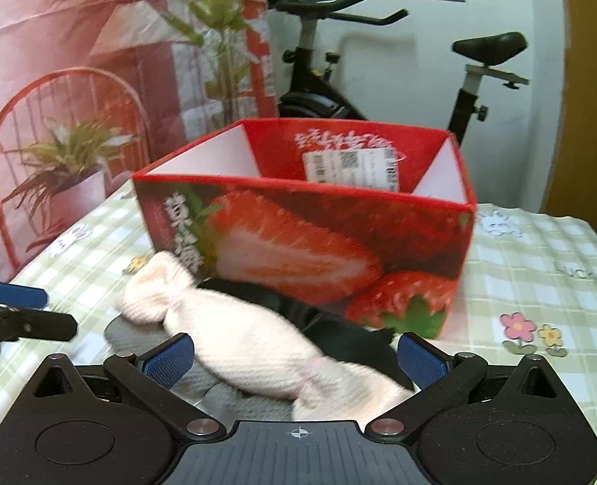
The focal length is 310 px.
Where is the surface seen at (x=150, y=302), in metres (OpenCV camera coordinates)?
(-0.120, 0.047, 0.231)

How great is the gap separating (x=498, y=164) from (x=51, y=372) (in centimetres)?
137.4

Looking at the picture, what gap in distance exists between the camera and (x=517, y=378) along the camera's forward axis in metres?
0.062

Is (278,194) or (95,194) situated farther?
(95,194)

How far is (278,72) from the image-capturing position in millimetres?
1099

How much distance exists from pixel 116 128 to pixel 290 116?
0.680m

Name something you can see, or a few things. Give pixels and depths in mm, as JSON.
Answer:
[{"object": "cream sock", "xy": [244, 337], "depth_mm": 195}, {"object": "strawberry box", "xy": [311, 237], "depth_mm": 234}]

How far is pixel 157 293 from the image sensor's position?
0.768 feet

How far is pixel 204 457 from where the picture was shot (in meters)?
0.044

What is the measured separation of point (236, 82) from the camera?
0.850 metres

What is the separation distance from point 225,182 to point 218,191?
1.3 cm

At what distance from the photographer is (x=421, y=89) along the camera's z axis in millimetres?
1079

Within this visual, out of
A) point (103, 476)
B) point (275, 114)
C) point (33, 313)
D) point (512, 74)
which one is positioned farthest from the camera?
point (275, 114)

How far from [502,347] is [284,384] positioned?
0.651 feet

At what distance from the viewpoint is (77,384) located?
0.192 feet

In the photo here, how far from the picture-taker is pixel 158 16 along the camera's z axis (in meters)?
0.558

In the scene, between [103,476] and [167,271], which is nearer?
[103,476]

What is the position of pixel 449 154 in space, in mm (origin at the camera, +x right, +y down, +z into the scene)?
(165, -98, 306)
